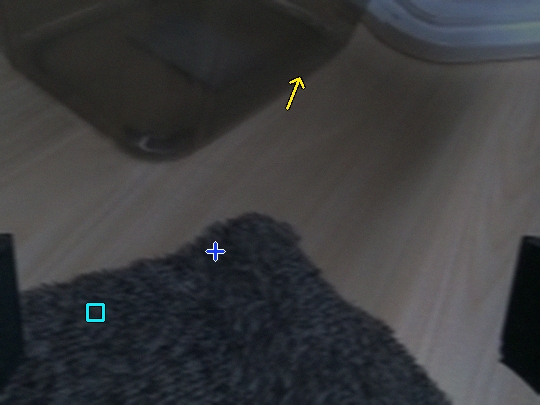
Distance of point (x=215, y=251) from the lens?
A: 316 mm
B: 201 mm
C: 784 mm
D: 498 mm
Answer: B
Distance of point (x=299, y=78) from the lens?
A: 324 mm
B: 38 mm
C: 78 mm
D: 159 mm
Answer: A
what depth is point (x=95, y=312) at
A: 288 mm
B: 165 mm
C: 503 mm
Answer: B
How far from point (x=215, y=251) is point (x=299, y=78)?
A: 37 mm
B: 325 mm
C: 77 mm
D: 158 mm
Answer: D
